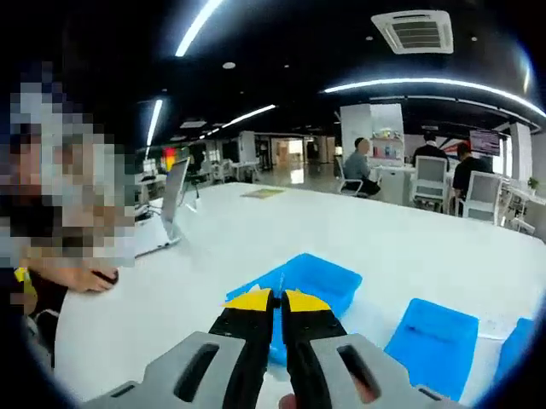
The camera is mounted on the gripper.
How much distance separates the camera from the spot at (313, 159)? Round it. 459 cm
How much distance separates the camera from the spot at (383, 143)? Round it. 305 cm
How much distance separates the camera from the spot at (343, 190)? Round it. 261 cm
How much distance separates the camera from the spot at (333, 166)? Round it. 440 cm
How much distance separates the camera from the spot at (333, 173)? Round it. 437 cm
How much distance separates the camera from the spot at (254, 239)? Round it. 49 cm
